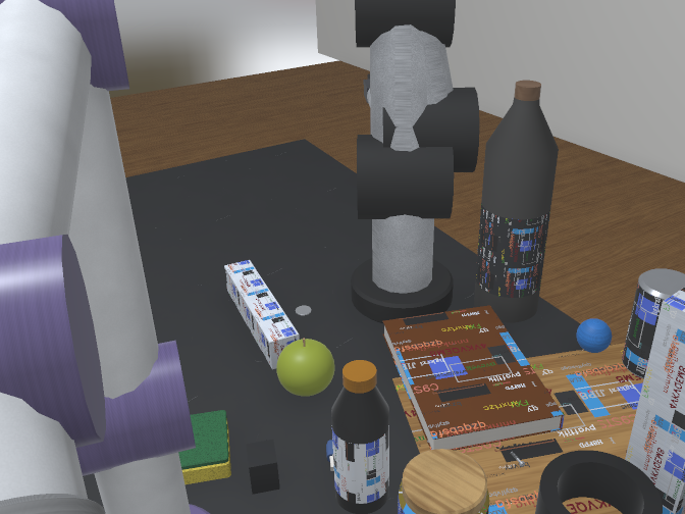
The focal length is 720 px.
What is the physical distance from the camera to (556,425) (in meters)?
0.767

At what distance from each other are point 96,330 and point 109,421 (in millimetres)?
65

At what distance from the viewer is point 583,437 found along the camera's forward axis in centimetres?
75.9

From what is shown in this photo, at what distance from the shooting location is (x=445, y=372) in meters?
0.826

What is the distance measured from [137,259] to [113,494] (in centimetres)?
18.4

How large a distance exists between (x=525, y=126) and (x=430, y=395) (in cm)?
32.9

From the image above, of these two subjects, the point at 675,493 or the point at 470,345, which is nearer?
the point at 675,493

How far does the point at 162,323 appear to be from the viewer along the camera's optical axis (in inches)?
38.19

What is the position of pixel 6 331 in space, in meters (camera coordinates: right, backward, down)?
(-0.110, -0.243, 0.025)

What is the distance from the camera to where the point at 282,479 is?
727 millimetres

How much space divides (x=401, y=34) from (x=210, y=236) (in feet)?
1.624

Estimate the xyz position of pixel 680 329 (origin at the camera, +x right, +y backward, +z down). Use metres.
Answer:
(0.280, -0.577, 0.060)

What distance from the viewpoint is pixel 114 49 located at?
427 millimetres

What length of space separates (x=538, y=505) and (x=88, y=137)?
49.1cm

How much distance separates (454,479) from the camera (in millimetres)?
586

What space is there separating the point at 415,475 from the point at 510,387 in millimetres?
248

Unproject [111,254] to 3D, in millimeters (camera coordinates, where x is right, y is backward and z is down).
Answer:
(-149, -475, -2)

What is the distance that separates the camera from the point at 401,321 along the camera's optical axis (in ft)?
3.006

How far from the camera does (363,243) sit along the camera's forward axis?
1.144 metres
